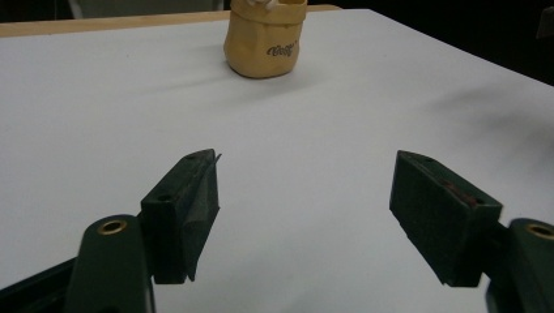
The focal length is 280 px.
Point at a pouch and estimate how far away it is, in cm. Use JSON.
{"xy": [264, 38], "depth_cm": 28.4}
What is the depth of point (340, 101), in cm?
31.3
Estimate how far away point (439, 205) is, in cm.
7.6
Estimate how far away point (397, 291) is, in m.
0.162
